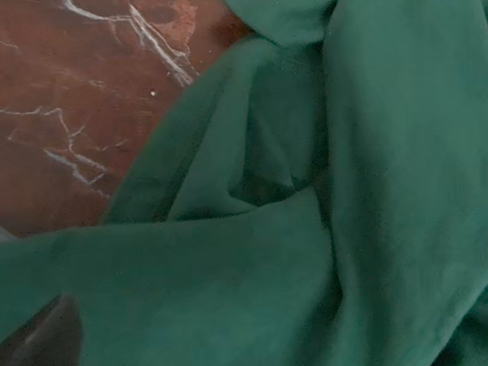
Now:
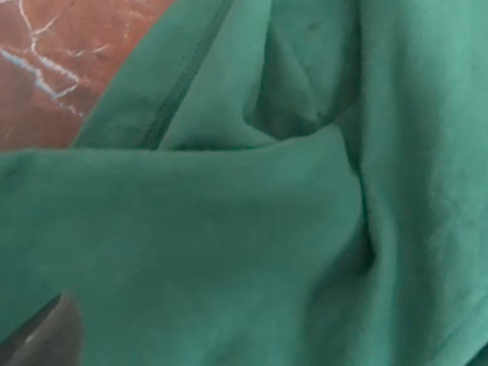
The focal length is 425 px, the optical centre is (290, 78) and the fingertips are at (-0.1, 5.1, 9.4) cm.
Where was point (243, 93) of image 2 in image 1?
[229, 171]
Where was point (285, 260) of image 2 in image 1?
[270, 303]
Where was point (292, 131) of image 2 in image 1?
[273, 197]
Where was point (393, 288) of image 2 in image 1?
[357, 321]
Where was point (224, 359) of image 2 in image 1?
out of view
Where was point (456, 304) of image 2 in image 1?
[405, 329]
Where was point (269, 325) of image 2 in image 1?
[260, 358]
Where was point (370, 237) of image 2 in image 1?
[339, 279]
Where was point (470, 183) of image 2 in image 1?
[410, 230]
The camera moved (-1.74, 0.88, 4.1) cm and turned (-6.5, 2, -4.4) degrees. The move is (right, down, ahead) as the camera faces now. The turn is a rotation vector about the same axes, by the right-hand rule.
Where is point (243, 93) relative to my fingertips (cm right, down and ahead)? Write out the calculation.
Same point in image 1: (229, 171)
Lens distortion: small
With the camera's turn undone = (229, 171) rotated by (6.5, -2, 4.4) degrees = (210, 117)
Disparity in x = 210 - 243 = -33 px
Pixels from centre = 210 - 290 = -80 px
Depth = (focal length * move right - pixels from centre * move ahead) / disparity = (425 * (-1.74) - (-80) * 4.1) / (-33) = (-739.5 - (-328)) / (-33) = -411.5 / (-33) = 12.5 cm
Right of the camera = (x - centre x) * depth / focal length = (243 - 290) * 12.5 / 425 = -1.4 cm
Down from the camera = (y - centre y) * depth / focal length = (93 - 78) * 12.5 / 425 = 0.4 cm
Offset = (right, down, depth) - fingertips = (-1.4, 0.4, 12.5) - (-0.1, 5.1, 9.4) = (-1.3, -4.7, 3.1) cm
Would closing now pinch that exact spot? no
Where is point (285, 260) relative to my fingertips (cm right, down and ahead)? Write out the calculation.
Same point in image 1: (270, 303)
Lens distortion: small
With the camera's turn undone = (270, 303) rotated by (6.5, -2, 4.4) degrees = (242, 243)
Disparity in x = 242 - 285 = -43 px
Pixels from centre = 242 - 290 = -48 px
Depth = (focal length * move right - pixels from centre * move ahead) / disparity = (425 * (-1.74) - (-48) * 4.1) / (-43) = (-739.5 - (-196.8)) / (-43) = -542.7 / (-43) = 12.6 cm
Right of the camera: about -0.2 cm
Down from the camera: about 5.1 cm
Offset = (right, down, depth) - fingertips = (-0.2, 5.1, 12.6) - (-0.1, 5.1, 9.4) = (-0.1, 0.0, 3.2) cm
Would closing now pinch that exact spot? no
